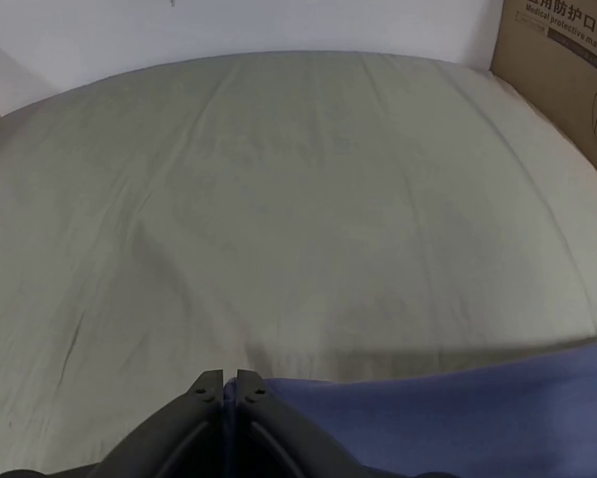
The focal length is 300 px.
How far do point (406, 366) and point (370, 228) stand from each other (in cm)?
12.4

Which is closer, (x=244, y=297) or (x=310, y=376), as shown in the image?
(x=310, y=376)

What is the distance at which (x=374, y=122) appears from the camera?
1.319ft

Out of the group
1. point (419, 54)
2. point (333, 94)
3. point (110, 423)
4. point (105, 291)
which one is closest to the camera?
point (110, 423)

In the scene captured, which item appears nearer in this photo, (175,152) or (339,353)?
(339,353)

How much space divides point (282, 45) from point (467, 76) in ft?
1.576

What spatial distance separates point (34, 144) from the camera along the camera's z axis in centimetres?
37.5

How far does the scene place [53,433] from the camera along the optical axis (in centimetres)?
13.0

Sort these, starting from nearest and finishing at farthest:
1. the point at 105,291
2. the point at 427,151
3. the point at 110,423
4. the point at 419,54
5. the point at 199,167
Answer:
the point at 110,423 → the point at 105,291 → the point at 199,167 → the point at 427,151 → the point at 419,54

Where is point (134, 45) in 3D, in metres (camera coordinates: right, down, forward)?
(-0.367, -0.479, 0.551)

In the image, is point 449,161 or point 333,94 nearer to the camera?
point 449,161

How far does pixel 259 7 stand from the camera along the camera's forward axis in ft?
1.836

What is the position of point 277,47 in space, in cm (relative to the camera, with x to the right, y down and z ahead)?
(-3.1, -47.4, 65.2)

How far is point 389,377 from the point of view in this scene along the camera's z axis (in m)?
0.186

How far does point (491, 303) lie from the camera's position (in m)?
0.227

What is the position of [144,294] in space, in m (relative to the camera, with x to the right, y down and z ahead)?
(-0.120, 0.044, 0.212)

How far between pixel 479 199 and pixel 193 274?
0.314 m

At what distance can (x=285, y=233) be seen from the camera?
26.1 cm

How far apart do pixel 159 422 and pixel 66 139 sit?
0.509 metres

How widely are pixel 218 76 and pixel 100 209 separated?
37.9 cm

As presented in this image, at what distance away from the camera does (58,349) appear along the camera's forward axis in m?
0.171

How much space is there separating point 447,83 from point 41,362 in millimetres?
805

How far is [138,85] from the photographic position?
50.6 centimetres
